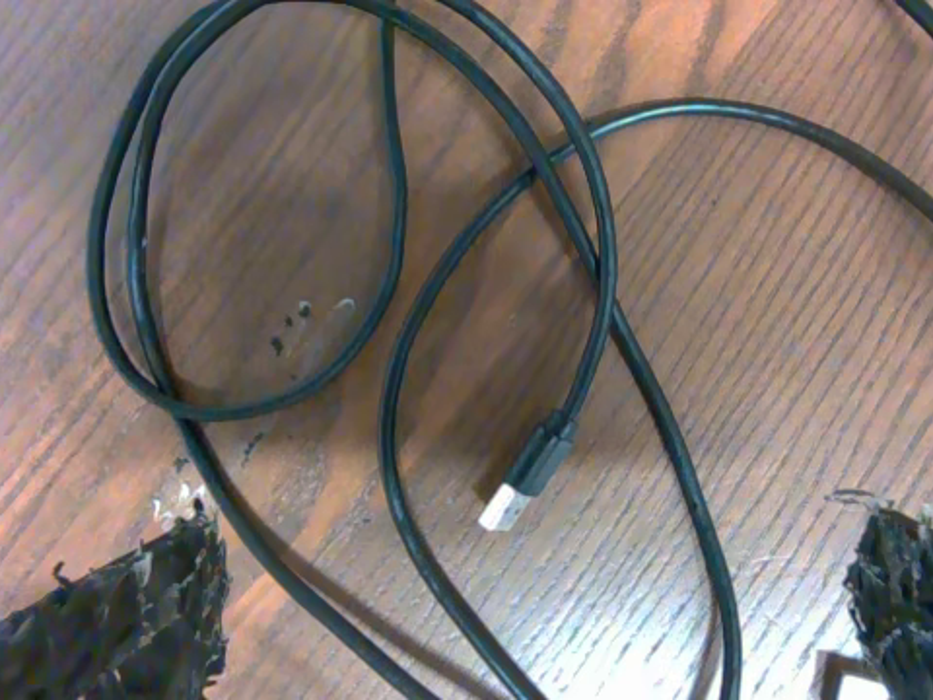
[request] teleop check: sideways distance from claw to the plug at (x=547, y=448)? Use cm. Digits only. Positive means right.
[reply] 0.5
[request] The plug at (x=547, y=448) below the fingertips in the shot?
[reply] no
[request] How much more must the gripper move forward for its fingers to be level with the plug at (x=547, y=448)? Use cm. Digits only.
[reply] 6.4
